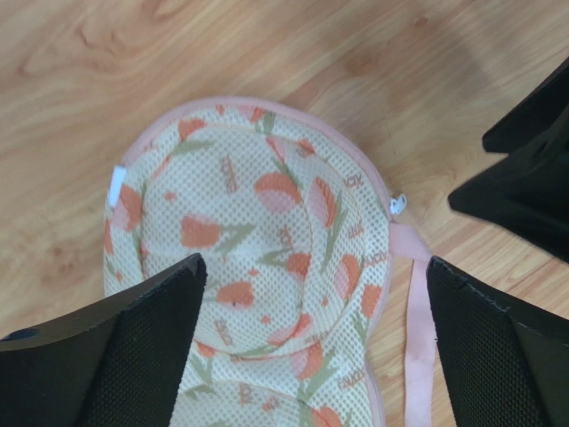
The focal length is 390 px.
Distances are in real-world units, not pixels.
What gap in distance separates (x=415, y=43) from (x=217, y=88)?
132mm

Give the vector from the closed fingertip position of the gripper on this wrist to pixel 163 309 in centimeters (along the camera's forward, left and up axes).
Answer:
(-3.8, 4.6, -0.6)

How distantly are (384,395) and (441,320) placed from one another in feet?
0.580

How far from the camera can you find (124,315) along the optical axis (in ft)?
0.297

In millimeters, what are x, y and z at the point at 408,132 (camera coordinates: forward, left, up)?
(253, -83, 54)

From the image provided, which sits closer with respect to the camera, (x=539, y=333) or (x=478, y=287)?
(x=539, y=333)

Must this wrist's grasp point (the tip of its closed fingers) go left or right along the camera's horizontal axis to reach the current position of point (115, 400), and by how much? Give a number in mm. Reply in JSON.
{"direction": "left", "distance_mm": 49}

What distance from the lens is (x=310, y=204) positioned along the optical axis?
0.230 m

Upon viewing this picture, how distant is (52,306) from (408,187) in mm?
245

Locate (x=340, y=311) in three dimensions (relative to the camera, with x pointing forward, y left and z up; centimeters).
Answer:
(23.4, -3.5, -6.0)

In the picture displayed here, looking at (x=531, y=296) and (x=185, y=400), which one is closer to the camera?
(x=185, y=400)

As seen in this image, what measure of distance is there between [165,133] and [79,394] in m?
0.177

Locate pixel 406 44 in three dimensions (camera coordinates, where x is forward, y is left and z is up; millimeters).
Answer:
(247, -81, 111)

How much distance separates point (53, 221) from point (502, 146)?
0.279 meters

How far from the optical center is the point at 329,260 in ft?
0.773

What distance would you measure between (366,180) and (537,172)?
10.0 centimetres

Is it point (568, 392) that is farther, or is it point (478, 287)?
point (478, 287)

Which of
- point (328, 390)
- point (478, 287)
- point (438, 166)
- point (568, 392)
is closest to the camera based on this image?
point (568, 392)

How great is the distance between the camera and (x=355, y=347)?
0.235m

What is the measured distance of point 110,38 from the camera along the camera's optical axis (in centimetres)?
24.0

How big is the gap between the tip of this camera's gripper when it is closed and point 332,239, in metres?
0.089

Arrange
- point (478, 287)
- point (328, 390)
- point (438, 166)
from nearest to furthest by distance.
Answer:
point (478, 287)
point (328, 390)
point (438, 166)

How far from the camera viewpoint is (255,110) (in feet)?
0.759

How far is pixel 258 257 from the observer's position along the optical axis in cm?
22.7

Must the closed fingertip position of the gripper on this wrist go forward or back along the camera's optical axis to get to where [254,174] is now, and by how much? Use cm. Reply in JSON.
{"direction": "forward", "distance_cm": 8.0}

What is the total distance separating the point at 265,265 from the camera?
0.228m

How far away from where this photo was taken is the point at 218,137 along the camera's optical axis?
0.749 feet
